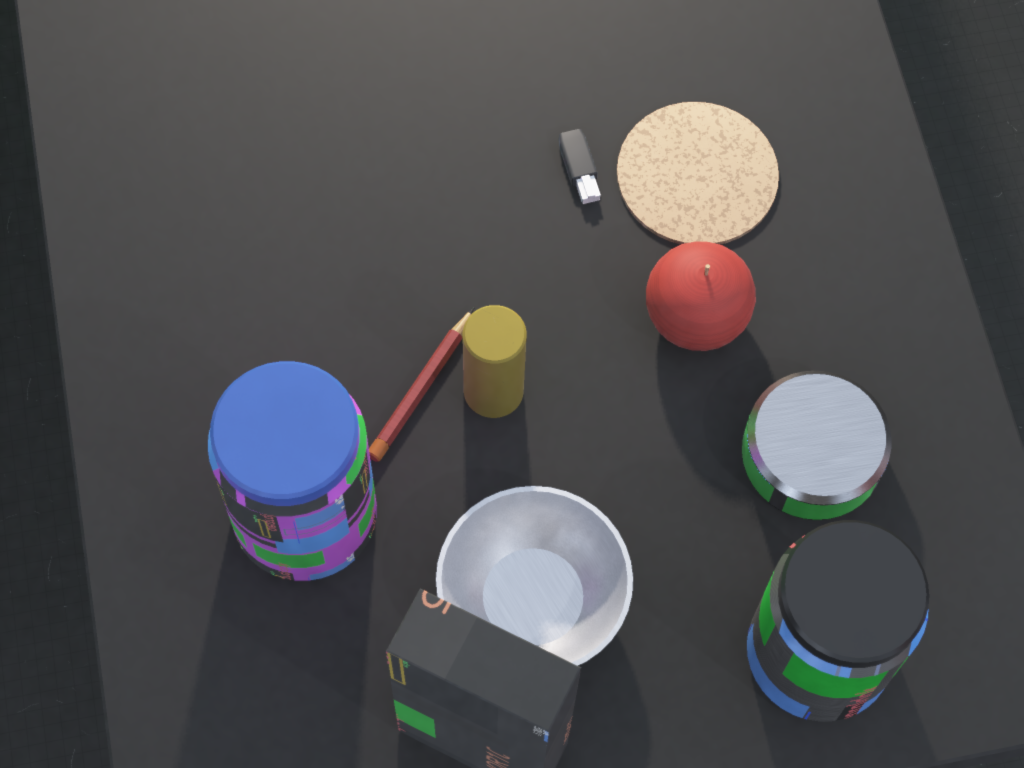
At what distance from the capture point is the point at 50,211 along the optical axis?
1.252m

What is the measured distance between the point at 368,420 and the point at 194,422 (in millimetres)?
105

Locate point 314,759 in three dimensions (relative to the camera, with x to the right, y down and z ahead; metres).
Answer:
(-0.112, 0.212, 1.119)

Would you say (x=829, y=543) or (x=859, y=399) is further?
(x=859, y=399)

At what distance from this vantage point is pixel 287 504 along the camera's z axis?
3.419 feet

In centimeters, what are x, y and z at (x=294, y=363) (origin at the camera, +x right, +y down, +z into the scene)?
(-11.7, -1.1, 106.2)

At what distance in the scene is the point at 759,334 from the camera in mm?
1226

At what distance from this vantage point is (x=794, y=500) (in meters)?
1.154

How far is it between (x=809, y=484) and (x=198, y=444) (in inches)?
14.35

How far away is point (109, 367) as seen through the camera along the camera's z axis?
121.1cm

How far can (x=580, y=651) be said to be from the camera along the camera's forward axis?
3.686 ft

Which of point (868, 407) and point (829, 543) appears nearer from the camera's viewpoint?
point (829, 543)

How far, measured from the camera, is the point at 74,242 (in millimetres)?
1244

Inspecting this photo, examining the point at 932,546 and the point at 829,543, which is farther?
the point at 932,546

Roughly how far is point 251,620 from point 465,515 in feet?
0.458

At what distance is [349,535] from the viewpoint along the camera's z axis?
43.98 inches

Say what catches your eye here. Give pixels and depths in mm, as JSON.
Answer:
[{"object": "plug", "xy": [579, 164], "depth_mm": 1258}, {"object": "can", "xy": [816, 445], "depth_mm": 1161}]

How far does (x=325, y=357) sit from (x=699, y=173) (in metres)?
0.267
